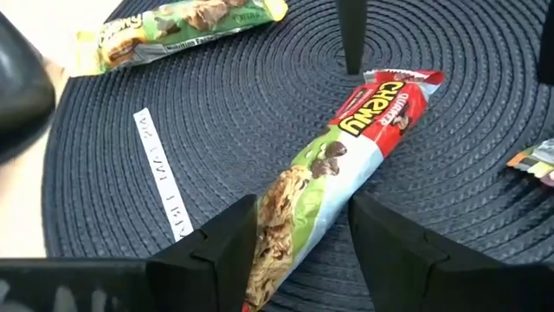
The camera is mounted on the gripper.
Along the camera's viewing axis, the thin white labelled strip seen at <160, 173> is 14.8 cm out.
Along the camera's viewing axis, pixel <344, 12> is 8.6 cm out.
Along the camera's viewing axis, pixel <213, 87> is 16.9 cm out.
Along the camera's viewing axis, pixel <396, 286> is 7.1 cm out.
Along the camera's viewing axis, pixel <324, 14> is 18.0 cm out.
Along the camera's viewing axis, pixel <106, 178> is 15.3 cm out.
